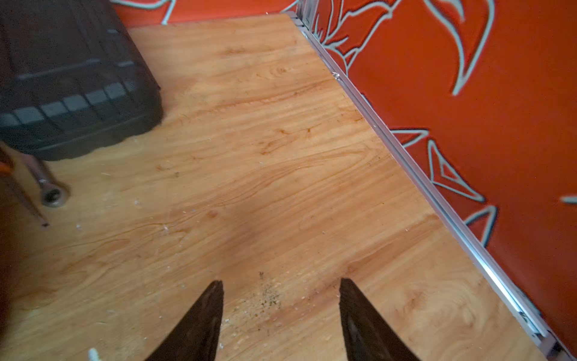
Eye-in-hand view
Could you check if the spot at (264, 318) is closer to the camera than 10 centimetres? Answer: No.
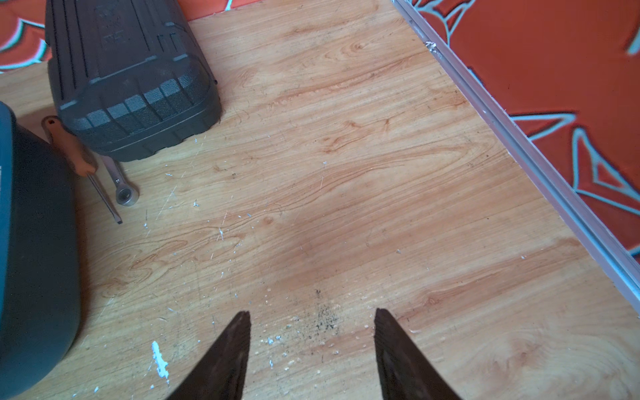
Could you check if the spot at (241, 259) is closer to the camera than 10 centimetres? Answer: No.
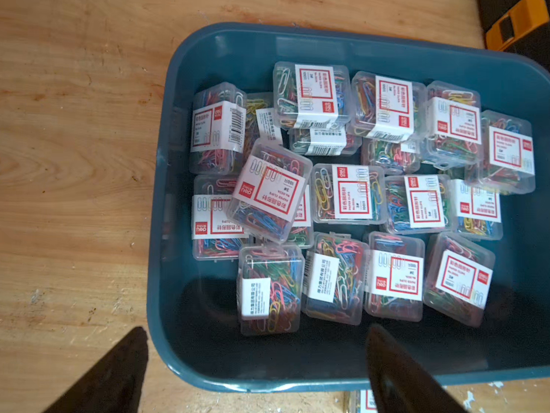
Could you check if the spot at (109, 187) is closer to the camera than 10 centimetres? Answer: No.
